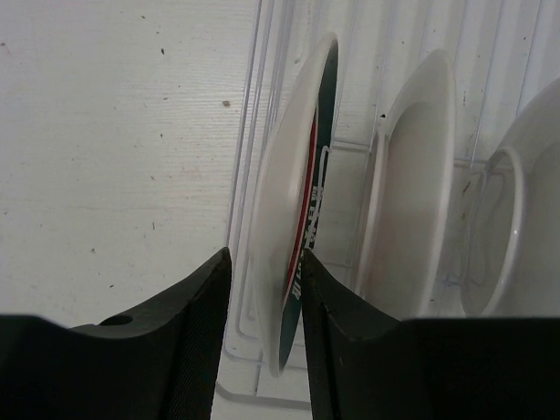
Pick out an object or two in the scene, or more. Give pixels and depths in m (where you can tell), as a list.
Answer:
- rack (261, 84): 0.325 m
- red ring (308, 169)

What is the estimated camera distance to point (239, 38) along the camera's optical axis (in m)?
0.322

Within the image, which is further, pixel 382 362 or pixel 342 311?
pixel 342 311

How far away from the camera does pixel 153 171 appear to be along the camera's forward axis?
333mm

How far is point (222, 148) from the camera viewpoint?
1.085 feet

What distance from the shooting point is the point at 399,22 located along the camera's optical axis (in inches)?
12.56

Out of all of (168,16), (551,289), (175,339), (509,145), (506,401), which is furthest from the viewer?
(168,16)

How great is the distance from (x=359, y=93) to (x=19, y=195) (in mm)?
332

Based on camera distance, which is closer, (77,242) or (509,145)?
(509,145)

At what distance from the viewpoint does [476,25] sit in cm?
31.9

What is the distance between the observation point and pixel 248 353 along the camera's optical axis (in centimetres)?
34.9

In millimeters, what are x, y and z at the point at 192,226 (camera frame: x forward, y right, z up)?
(337, -82, -16)

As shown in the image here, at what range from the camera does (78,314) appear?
0.345m

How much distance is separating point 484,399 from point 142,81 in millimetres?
354

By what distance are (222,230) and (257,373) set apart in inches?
5.81

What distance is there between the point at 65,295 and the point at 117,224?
8.9 centimetres

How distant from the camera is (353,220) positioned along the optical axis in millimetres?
336

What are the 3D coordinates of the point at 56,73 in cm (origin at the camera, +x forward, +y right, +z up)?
(32.5, -20.4, 12.5)
